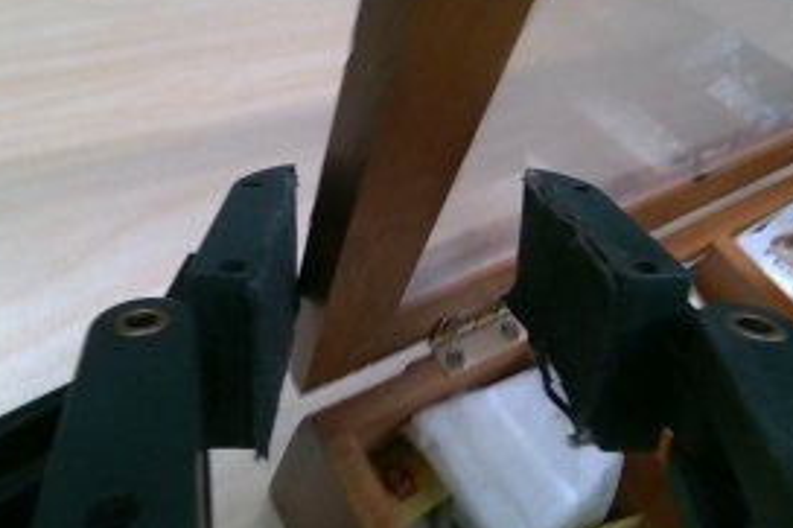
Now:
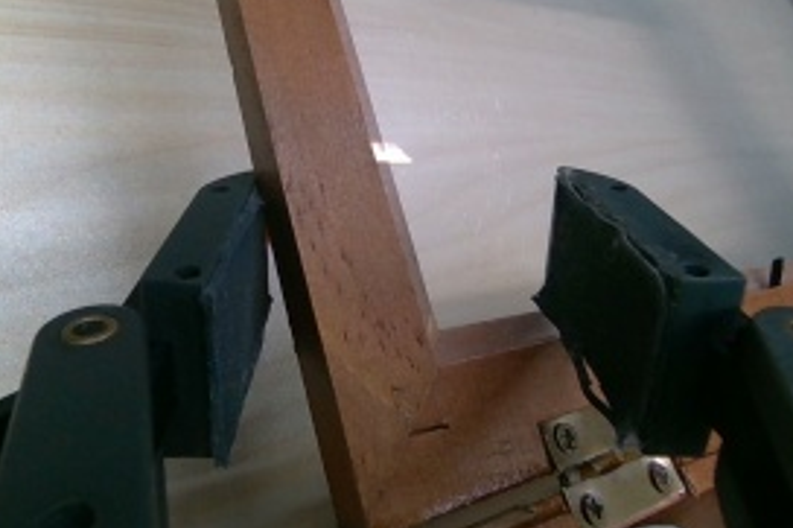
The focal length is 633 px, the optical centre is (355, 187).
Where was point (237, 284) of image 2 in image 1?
on the gripper
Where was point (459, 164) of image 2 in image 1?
hidden
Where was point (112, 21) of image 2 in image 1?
[108, 135]
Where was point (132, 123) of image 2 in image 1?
[136, 198]
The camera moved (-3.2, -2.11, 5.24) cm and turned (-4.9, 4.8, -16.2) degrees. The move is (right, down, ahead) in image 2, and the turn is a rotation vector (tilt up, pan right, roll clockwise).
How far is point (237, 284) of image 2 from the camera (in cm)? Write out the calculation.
Match in image 1: it moves with the camera, so can't triangulate
Depth ≈ 8.1 cm
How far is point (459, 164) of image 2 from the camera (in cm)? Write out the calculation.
Match in image 1: hidden, so can't triangulate
Depth ≈ 18.3 cm
